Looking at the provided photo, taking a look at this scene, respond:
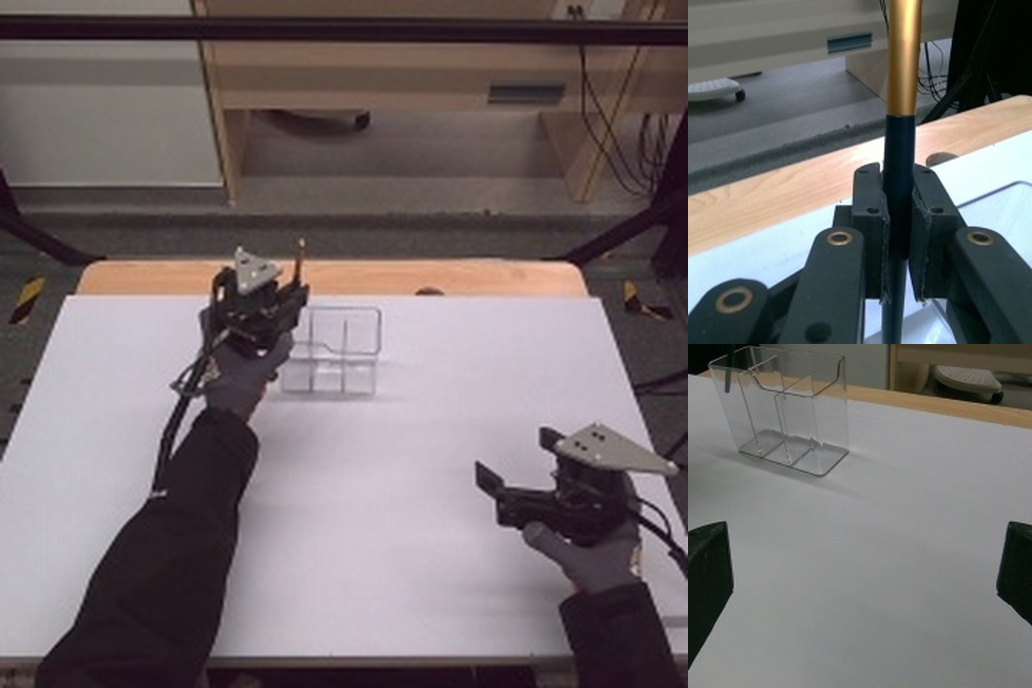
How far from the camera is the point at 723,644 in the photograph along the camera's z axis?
0.192m

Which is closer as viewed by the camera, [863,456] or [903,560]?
[903,560]

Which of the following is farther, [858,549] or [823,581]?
[858,549]

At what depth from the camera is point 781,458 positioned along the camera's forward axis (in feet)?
1.078

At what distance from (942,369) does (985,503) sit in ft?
5.856

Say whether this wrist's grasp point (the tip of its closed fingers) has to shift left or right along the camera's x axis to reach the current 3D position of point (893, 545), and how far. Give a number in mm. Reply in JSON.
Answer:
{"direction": "right", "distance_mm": 26}

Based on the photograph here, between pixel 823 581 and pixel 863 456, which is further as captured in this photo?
pixel 863 456

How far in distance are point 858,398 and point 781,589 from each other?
0.375m

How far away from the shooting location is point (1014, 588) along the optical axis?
0.097m

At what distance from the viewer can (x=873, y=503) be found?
0.287 metres

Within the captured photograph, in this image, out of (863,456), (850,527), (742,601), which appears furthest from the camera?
(863,456)

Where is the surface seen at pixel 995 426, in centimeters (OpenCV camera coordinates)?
(15.9, -10.6, 38.0)

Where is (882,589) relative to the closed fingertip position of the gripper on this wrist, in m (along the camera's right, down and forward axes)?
(0.015, 0.044, 0.109)

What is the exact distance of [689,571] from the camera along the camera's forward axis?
69 millimetres

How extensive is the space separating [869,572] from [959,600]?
0.064m

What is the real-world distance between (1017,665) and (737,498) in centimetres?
26.2

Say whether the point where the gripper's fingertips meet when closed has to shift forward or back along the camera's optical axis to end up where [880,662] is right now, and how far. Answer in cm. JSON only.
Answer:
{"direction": "forward", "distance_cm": 7.2}

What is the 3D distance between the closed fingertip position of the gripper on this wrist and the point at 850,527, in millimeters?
154

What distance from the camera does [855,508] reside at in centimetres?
28.4

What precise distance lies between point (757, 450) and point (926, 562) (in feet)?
0.729

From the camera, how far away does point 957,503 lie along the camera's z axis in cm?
28.4

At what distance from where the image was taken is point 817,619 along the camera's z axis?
20.5cm

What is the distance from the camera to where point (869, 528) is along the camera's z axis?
26.5cm

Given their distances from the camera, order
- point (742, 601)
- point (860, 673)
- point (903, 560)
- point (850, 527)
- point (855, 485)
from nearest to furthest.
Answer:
point (860, 673)
point (742, 601)
point (903, 560)
point (850, 527)
point (855, 485)

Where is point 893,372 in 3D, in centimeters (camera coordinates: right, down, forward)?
(15.2, -66.4, 144.6)

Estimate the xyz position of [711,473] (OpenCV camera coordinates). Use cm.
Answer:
(-16.4, -4.7, 33.1)

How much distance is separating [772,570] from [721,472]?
15.7 centimetres
